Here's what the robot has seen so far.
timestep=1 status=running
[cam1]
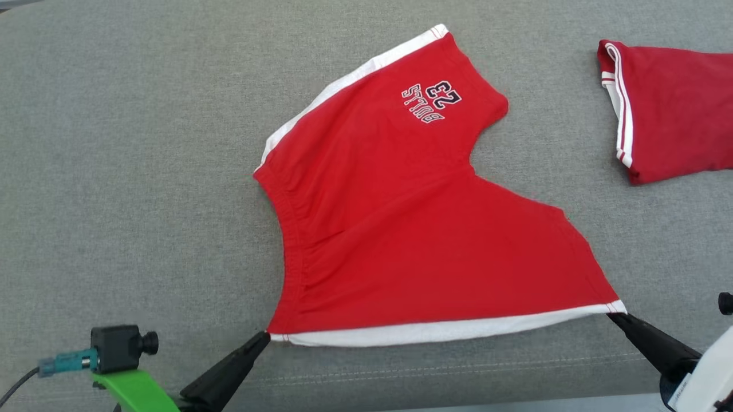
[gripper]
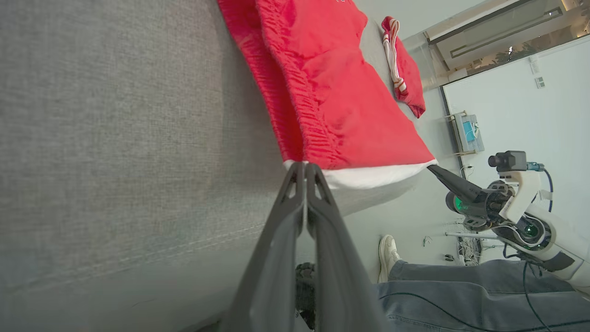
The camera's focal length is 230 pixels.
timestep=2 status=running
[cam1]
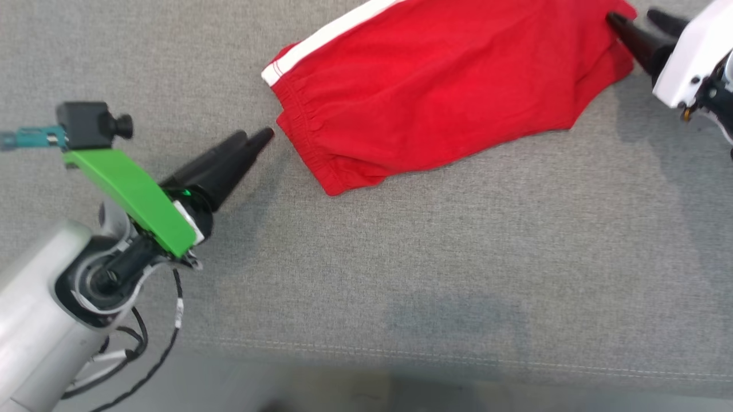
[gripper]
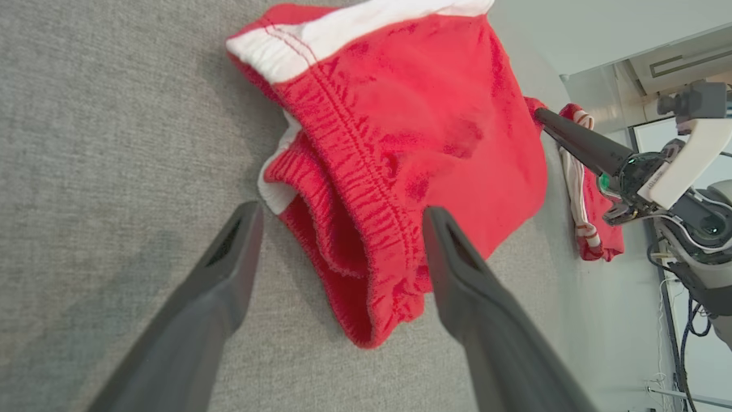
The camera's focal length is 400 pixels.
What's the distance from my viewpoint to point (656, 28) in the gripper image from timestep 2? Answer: Close to 0.929 m.
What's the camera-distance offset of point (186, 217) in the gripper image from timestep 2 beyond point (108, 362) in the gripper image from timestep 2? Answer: That's about 0.020 m.
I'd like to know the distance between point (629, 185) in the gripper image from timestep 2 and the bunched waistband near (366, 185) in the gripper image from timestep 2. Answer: Close to 0.285 m.
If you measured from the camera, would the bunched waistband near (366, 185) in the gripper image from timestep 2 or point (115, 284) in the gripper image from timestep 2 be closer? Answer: Going with point (115, 284) in the gripper image from timestep 2.
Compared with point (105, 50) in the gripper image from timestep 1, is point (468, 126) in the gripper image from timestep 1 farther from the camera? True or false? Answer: True.
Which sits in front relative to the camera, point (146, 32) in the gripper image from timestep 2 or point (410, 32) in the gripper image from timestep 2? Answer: It's point (146, 32) in the gripper image from timestep 2.
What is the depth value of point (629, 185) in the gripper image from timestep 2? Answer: 0.326 m.
